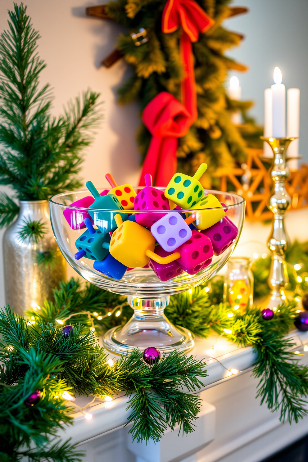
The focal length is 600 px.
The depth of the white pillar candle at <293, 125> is 85.1 cm.
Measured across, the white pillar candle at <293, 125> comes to 1.7 cm.
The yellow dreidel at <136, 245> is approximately 4.3 cm in width.
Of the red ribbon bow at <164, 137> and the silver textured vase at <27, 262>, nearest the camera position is the silver textured vase.
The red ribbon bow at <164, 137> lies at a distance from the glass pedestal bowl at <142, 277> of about 24.3 cm.
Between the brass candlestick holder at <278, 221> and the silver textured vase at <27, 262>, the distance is 33.5 cm.
